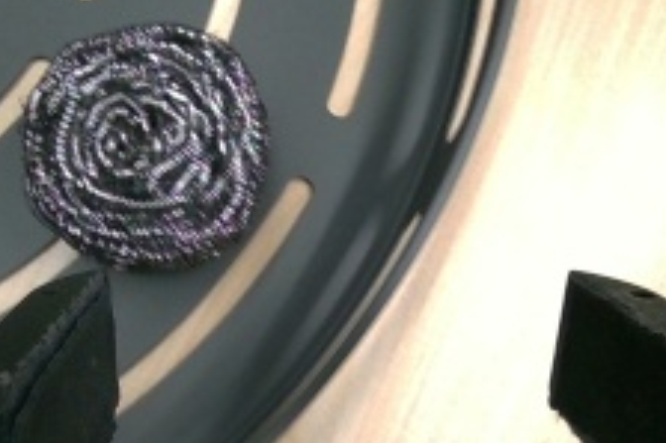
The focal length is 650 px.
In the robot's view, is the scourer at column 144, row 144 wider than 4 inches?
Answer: nope
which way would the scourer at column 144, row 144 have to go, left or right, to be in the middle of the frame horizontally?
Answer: right
